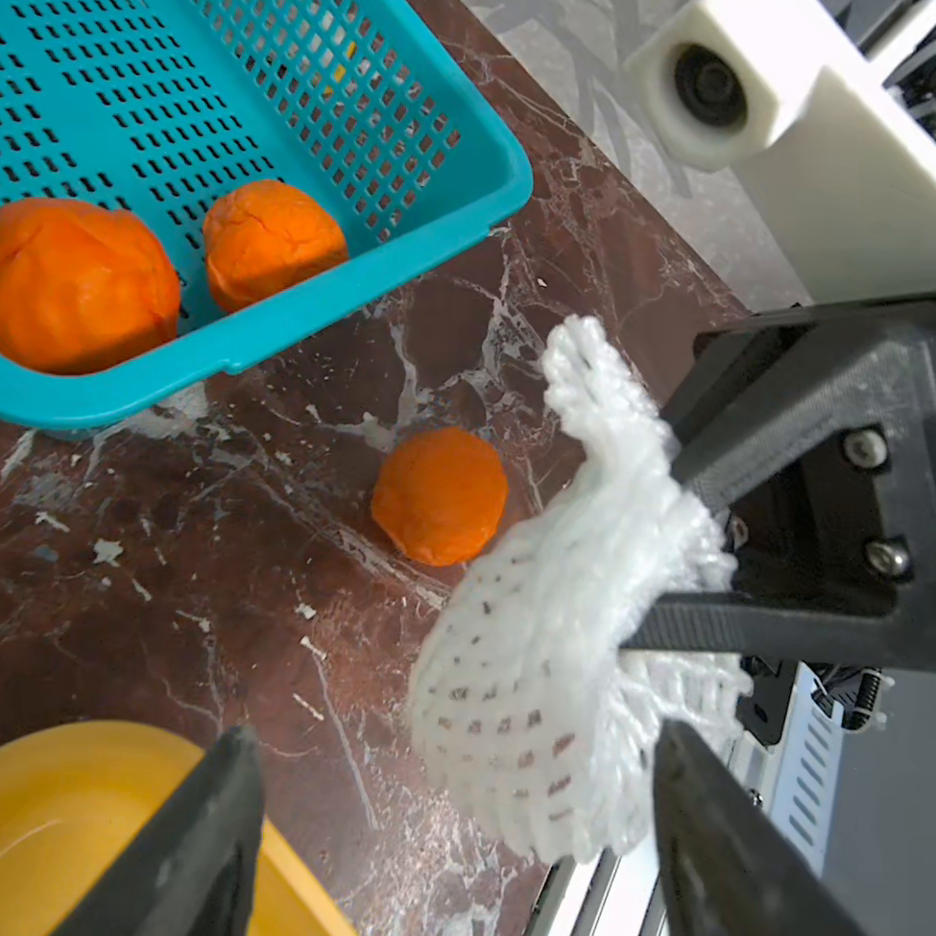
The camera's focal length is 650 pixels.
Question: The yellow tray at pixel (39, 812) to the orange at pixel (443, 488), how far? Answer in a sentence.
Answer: A string stretched from the yellow tray at pixel (39, 812) to the orange at pixel (443, 488) would measure 162 millimeters.

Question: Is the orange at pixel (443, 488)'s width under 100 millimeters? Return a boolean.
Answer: True

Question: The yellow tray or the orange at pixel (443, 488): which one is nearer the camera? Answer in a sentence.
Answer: In this photo, of the yellow tray and the orange at pixel (443, 488), the one closer to the camera is the yellow tray.

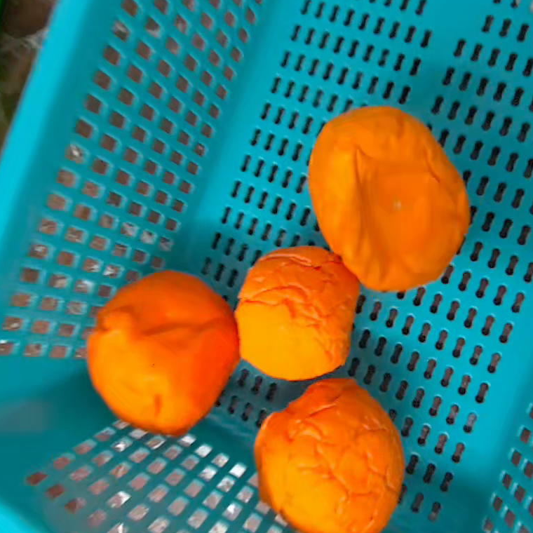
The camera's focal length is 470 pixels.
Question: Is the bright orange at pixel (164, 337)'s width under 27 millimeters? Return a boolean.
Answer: False

